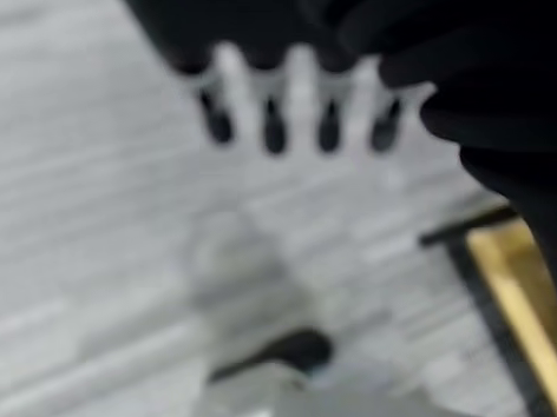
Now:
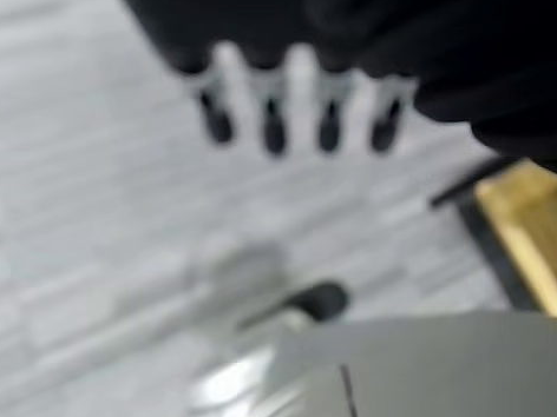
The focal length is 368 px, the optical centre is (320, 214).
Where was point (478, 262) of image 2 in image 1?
[466, 306]
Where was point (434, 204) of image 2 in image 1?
[424, 242]
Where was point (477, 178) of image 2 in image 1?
[470, 226]
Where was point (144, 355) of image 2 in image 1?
[109, 401]
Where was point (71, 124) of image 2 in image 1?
[45, 149]
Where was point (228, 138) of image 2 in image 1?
on the gripper
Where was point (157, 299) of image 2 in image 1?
[126, 341]
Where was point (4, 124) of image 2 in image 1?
out of view
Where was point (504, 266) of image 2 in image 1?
[493, 311]
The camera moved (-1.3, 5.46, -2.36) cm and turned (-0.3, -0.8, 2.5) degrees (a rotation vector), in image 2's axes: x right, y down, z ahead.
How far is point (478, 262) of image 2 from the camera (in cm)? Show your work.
In image 1: (466, 306)
Lens distortion: small
Without the rotation = (466, 306) rotated by (0.3, 0.8, -2.5) degrees = (476, 298)
Disparity in y = 298 - 262 = 36 px
Pixels from centre = 298 - 214 = 84 px
Depth = (focal length · move down - pixels from centre · move ahead) / disparity = (368 · 5.46 - 84 · (-2.36)) / 36 = (2009.28 - (-198.24)) / 36 = 2207.52 / 36 = 61.3 cm
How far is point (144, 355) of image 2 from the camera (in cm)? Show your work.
In image 1: (109, 401)
Lens distortion: small
Without the rotation = (109, 401) rotated by (0.3, 0.8, -2.5) degrees = (125, 406)
Disparity in y = 406 - 355 = 51 px
Pixels from centre = 406 - 214 = 192 px
Depth = (focal length · move down - pixels from centre · move ahead) / disparity = (368 · 5.46 - 192 · (-2.36)) / 51 = (2009.28 - (-453.12)) / 51 = 2462.4 / 51 = 48.3 cm
